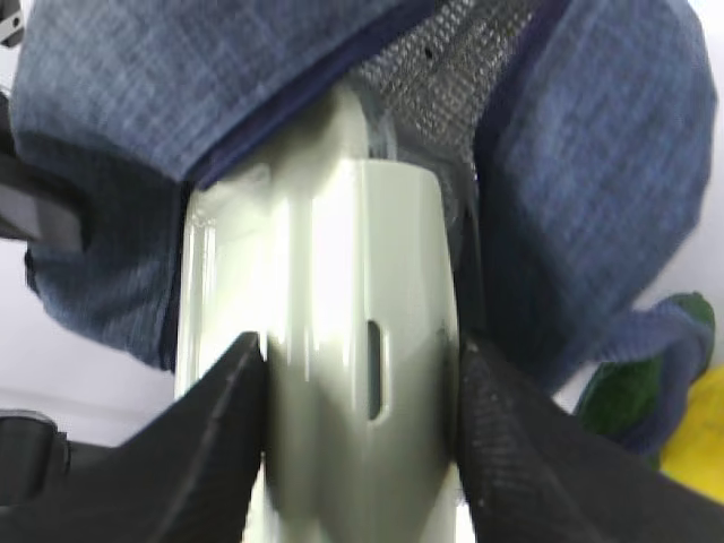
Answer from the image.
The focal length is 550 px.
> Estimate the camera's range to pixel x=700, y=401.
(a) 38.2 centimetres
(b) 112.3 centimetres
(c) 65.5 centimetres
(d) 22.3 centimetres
(d) 22.3 centimetres
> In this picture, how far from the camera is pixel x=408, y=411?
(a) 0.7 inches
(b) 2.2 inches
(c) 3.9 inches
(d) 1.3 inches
(c) 3.9 inches
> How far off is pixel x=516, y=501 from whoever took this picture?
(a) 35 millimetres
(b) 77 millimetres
(b) 77 millimetres
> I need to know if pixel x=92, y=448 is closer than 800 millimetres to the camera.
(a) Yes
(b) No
(a) Yes
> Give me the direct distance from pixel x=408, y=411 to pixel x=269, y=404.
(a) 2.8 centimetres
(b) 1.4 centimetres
(a) 2.8 centimetres
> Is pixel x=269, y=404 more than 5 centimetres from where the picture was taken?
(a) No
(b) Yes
(b) Yes
